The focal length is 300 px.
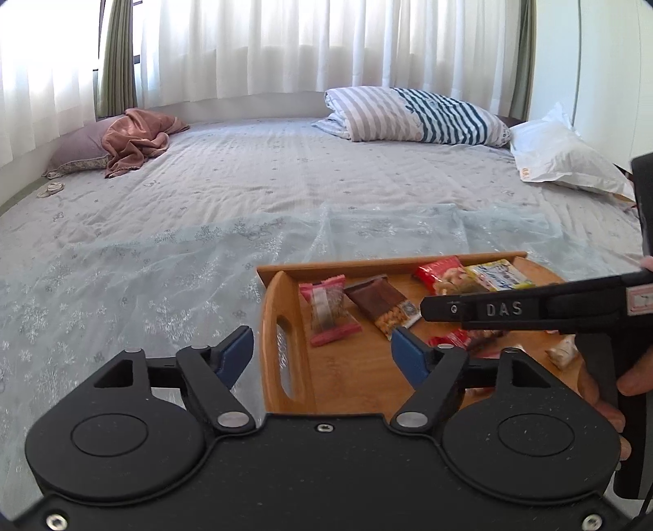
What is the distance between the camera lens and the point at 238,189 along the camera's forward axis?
0.595 meters

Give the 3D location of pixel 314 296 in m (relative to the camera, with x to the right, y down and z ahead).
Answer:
(-0.011, 0.037, 0.285)

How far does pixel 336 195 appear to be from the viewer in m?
0.566

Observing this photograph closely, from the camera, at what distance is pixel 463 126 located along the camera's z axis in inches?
47.03

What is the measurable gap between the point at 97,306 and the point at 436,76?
71.11 inches

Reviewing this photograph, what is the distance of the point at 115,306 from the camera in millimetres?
278

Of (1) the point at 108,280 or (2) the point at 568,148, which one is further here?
(2) the point at 568,148

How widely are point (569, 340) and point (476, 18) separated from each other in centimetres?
188.2

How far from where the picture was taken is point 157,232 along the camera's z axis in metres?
0.437

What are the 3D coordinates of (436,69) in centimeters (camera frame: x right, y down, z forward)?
(62.1, -105.8, 139.8)

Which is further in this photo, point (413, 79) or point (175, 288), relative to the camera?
point (413, 79)

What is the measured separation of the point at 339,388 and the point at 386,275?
141 millimetres

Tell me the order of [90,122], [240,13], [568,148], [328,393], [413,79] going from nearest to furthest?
[328,393] → [568,148] → [90,122] → [240,13] → [413,79]

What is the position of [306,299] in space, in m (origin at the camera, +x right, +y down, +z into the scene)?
(-0.019, 0.042, 0.300)

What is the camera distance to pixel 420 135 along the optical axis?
111.1 cm

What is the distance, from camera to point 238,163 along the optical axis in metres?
0.767

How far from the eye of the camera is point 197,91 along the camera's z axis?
1.305 meters

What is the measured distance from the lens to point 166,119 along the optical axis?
3.735 ft

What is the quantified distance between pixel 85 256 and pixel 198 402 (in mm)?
443

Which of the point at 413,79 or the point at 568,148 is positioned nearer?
the point at 568,148

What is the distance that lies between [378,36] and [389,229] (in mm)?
1379

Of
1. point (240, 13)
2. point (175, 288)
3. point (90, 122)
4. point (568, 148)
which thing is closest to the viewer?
point (175, 288)

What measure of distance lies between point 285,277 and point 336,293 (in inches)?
2.60
